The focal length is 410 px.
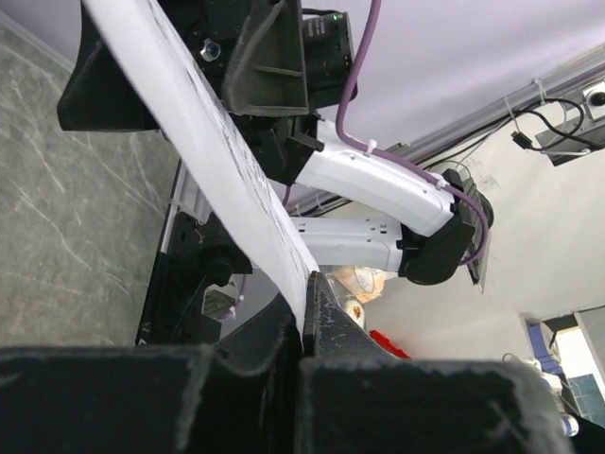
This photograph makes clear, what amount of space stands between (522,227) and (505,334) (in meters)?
1.20

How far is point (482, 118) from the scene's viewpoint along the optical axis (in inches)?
28.05

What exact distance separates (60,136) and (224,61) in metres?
0.38

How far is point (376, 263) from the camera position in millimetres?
514

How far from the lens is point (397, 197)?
17.32 inches

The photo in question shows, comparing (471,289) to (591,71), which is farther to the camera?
(471,289)

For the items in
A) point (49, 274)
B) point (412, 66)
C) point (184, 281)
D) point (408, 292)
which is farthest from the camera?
point (408, 292)

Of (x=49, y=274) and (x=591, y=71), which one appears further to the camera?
(x=591, y=71)

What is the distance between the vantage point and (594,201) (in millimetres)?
1318

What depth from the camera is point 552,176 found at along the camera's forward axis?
3.901 feet

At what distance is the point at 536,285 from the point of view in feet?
6.31

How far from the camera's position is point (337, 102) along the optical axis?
1.187 ft

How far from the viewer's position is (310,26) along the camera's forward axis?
0.33 meters

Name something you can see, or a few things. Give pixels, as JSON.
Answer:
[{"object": "printed sheet", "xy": [210, 142]}]

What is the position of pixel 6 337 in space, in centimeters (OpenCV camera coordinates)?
(-29.2, 10.9, 41.5)

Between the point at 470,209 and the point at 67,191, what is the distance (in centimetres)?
49.7

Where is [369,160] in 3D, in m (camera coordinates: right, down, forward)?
(0.070, -0.070, 0.426)

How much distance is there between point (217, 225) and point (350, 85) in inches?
11.10
